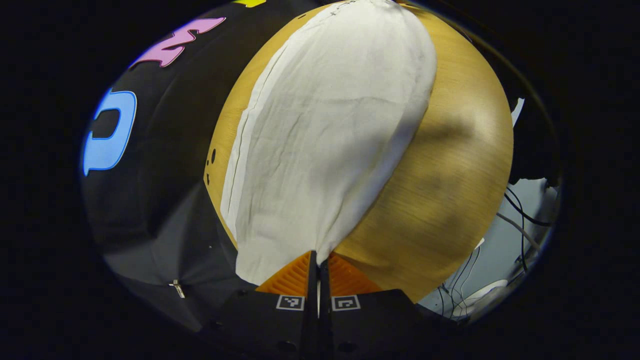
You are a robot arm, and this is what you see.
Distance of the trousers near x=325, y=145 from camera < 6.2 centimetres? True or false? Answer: False.
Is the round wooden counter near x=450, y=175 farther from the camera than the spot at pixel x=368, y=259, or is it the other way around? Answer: The spot at pixel x=368, y=259.
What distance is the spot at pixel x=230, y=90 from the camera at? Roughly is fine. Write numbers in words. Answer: Forty-eight centimetres.
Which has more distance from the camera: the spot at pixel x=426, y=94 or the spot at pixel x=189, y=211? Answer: The spot at pixel x=189, y=211.
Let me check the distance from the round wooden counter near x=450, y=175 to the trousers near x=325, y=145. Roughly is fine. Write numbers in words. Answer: Eleven centimetres.
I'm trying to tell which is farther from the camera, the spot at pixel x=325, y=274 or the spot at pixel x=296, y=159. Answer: The spot at pixel x=296, y=159.
